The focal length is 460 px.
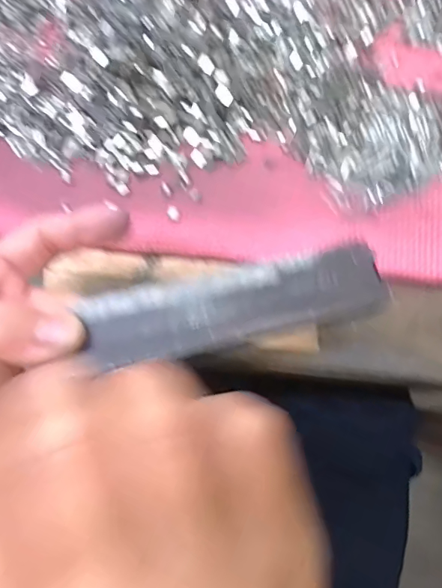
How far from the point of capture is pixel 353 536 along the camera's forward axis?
0.410 meters

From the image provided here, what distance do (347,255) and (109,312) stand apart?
4.06 inches

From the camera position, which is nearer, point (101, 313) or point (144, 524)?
point (144, 524)

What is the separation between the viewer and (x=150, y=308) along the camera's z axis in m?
0.186

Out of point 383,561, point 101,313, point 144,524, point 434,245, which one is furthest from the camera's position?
point 383,561

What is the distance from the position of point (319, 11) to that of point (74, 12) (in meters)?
0.170

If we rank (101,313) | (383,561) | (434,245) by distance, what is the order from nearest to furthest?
(101,313) → (434,245) → (383,561)

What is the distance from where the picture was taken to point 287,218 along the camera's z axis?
29.8cm

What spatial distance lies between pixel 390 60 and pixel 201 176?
152mm

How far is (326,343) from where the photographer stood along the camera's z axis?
0.954ft

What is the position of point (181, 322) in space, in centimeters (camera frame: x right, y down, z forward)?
(-1.6, 1.1, 18.6)

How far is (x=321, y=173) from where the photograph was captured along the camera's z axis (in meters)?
0.301

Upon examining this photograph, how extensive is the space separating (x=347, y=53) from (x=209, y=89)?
99 mm

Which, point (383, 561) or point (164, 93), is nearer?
point (164, 93)

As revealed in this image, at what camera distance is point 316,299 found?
0.196m

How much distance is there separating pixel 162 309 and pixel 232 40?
8.52 inches

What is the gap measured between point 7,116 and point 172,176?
0.116 metres

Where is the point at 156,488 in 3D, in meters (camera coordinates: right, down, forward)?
(-0.013, 0.040, 0.095)

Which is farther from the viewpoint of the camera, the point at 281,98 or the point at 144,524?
the point at 281,98

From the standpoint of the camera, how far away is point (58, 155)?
0.997 ft

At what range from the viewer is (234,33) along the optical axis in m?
0.312

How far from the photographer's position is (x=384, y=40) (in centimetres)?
31.8

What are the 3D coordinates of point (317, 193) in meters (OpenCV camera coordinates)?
(0.062, -0.065, 0.300)
